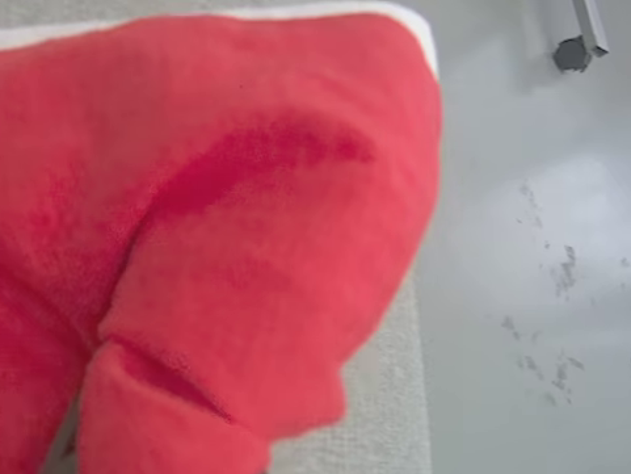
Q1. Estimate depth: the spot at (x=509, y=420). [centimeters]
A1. 83.8 cm.

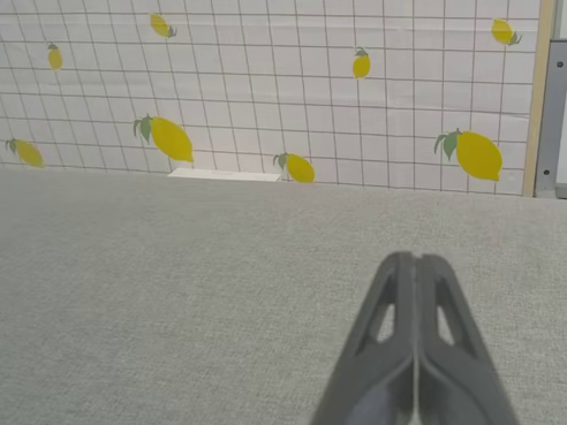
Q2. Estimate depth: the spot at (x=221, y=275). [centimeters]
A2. 39.6 cm.

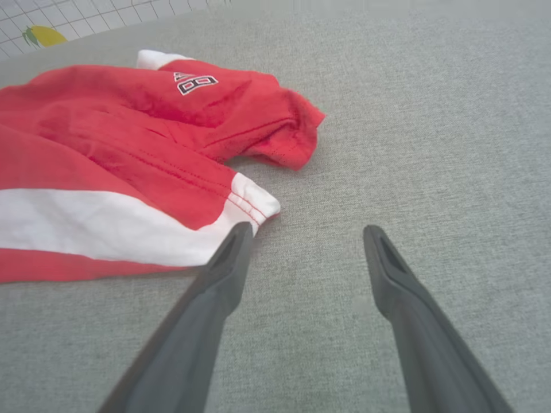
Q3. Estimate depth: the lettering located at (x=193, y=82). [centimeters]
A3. 18.9 cm.

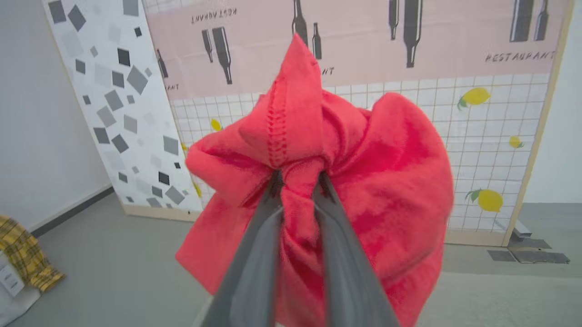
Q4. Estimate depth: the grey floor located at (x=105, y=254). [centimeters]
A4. 98.0 cm.

